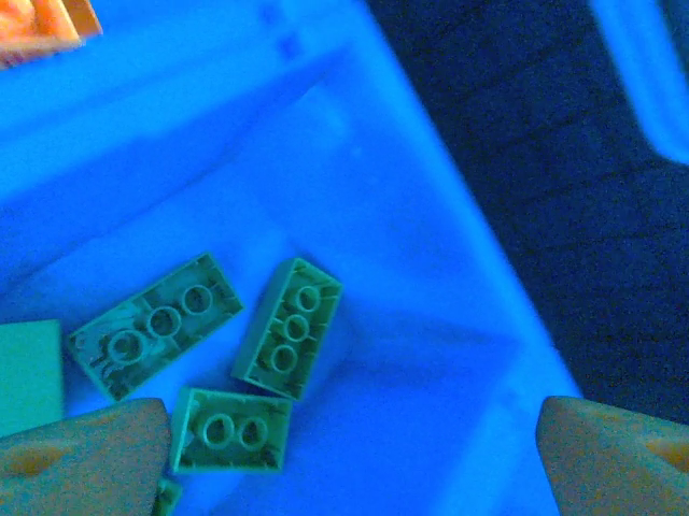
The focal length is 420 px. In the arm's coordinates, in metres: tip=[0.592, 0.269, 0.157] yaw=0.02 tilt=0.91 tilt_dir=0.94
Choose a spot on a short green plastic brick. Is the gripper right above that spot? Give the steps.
Short green plastic brick: at (223, 430)
Spot straight below the gripper: (196, 391)
Error right in the image ≈ 0.014 m
Error up in the image ≈ -0.017 m
Image right, in the arm's axes = (cos(yaw), sin(yaw)) = (cos(0.02), sin(0.02)) = (1.000, 0.020)
Image up, in the arm's axes = (-sin(yaw), cos(yaw)) = (-0.020, 1.000)
Move = error right · image right + error up · image up = 0.014 · (1.000, 0.020) + (-0.017) · (-0.020, 1.000) = (0.014, -0.017) m
Goal = tip + move = (0.592, 0.269) + (0.014, -0.017) = (0.606, 0.252) m
Length of the move = √(0.014² + (-0.017)²) = 0.022 m
Lined up (within 0.02 m)? 0.022 ≥ 0.02, so no
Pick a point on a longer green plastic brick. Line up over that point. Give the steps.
Longer green plastic brick: at (144, 333)
Spot straight below the gripper: (196, 391)
Error right in the image ≈ -0.022 m
Error up in the image ≈ 0.023 m
Image right, in the arm's axes = (cos(yaw), sin(yaw)) = (cos(0.02), sin(0.02)) = (1.000, 0.020)
Image up, in the arm's axes = (-sin(yaw), cos(yaw)) = (-0.020, 1.000)
Move = error right · image right + error up · image up = -0.022 · (1.000, 0.020) + 0.023 · (-0.020, 1.000) = (-0.022, 0.023) m
Goal = tip + move = (0.592, 0.269) + (-0.022, 0.023) = (0.570, 0.292) m
Length of the move = √((-0.022)² + 0.023²) = 0.032 m
Already lined up (within 0.02 m)? 0.032 ≥ 0.02, so no
